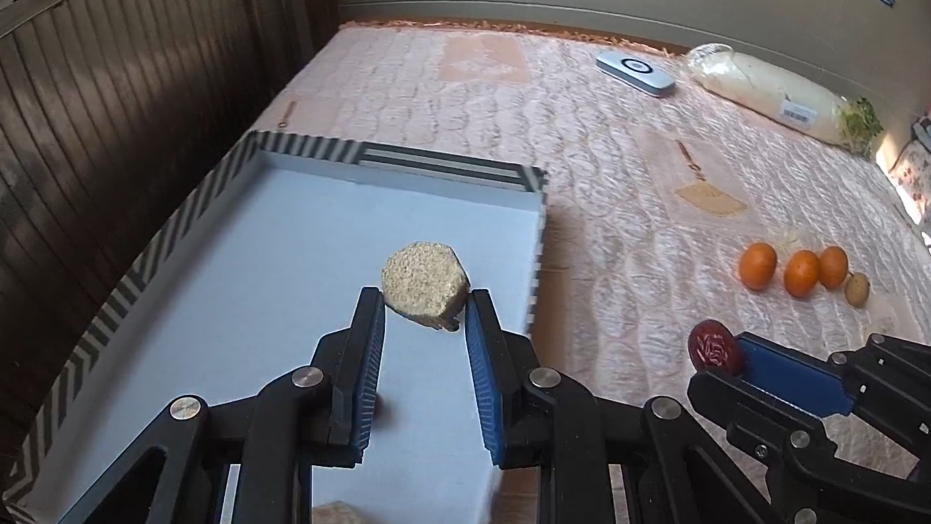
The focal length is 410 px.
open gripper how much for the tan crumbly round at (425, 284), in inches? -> about 1.1 inches
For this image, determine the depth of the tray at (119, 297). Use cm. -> about 18.6 centimetres
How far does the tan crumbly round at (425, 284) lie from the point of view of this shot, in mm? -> about 119 millimetres
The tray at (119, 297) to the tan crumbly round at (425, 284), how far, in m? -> about 0.193 metres
